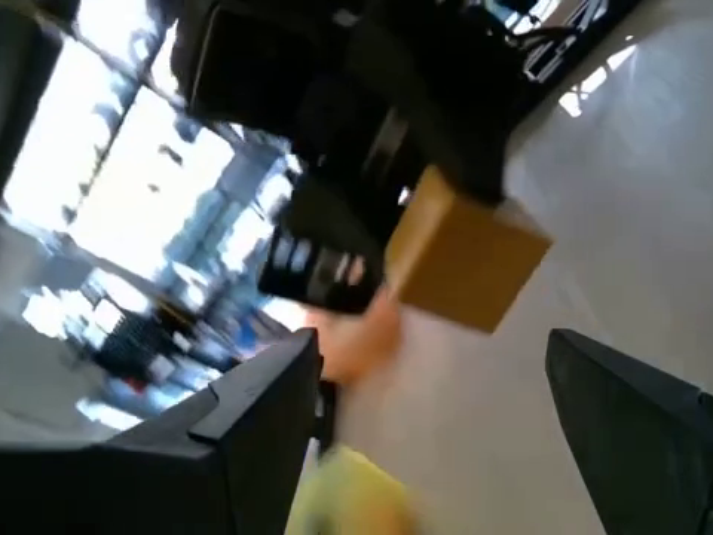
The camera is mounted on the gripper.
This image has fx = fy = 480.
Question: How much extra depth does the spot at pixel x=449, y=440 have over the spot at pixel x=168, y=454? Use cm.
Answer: 32.9

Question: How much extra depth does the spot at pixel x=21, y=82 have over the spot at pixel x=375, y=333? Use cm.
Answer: 229.4

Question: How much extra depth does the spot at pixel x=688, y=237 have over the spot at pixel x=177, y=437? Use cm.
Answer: 23.5

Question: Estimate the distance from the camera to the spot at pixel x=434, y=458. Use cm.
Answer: 38.9

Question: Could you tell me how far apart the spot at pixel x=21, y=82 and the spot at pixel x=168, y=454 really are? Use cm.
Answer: 352.1

